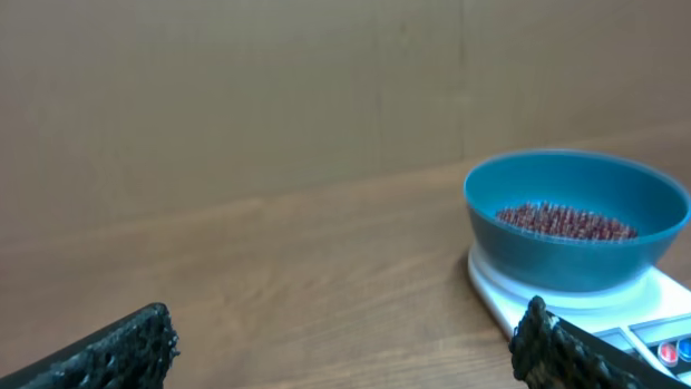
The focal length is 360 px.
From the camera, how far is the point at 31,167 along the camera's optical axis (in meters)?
0.548

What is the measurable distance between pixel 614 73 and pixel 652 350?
57.6 centimetres

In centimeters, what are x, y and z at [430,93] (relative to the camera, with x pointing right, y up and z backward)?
(14.3, 17.0, -60.3)

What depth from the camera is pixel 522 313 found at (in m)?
0.292

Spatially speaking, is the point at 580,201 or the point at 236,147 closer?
the point at 580,201

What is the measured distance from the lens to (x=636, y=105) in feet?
2.211

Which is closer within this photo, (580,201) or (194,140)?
(580,201)

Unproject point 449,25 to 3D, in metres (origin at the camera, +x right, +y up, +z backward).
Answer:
(0.164, 0.267, -0.565)

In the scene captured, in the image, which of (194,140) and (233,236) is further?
(194,140)

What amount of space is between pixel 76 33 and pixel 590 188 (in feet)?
2.168

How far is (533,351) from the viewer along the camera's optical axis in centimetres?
9.1

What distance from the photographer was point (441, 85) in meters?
0.600

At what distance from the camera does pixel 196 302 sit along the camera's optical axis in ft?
1.294

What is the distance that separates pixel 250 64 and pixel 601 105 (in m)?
0.631

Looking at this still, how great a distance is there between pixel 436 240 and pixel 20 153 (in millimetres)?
610

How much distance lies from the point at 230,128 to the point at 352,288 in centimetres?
33.6

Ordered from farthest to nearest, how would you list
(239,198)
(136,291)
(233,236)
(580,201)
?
(239,198) > (233,236) > (136,291) > (580,201)

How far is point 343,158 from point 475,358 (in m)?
0.402

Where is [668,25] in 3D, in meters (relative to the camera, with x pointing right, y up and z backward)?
(0.566, 0.297, -0.621)

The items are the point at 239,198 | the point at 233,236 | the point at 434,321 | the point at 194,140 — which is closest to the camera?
the point at 434,321

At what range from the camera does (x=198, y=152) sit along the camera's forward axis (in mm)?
579

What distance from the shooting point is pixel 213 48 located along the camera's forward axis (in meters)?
0.526

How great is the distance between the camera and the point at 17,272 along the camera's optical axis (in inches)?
19.77
